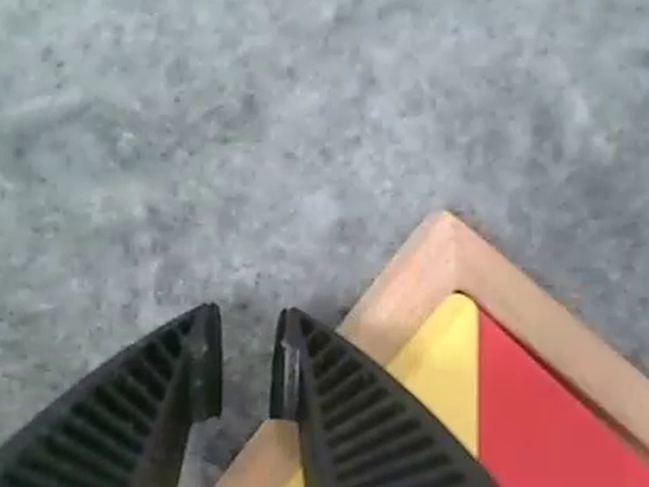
Q1. Please report the distance between the lens and the point at (414, 59).
A1. ~14.2 centimeters

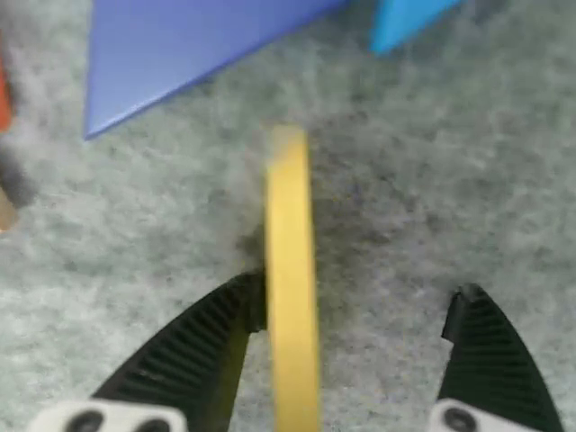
Q2. Please report the distance between the lens and the point at (41, 139).
A2. ~9.8 centimeters

